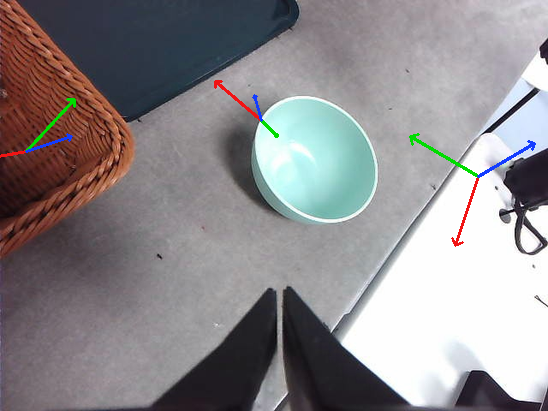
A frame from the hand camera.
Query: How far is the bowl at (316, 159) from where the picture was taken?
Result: about 398 millimeters
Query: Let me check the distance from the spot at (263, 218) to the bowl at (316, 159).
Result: about 88 millimeters
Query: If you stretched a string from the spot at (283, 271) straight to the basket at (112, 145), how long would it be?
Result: about 177 millimeters
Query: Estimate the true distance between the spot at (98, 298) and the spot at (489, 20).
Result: about 677 millimeters
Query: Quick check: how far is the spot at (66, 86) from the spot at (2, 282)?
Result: about 141 millimeters
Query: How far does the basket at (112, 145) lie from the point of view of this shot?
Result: about 264 millimeters
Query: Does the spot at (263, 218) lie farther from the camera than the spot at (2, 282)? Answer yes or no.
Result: yes
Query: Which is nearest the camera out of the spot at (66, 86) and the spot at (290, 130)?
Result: the spot at (66, 86)
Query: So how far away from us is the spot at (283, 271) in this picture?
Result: about 352 millimeters
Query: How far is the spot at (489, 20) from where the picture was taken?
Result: about 619 millimeters
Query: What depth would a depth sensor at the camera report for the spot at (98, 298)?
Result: about 288 millimeters
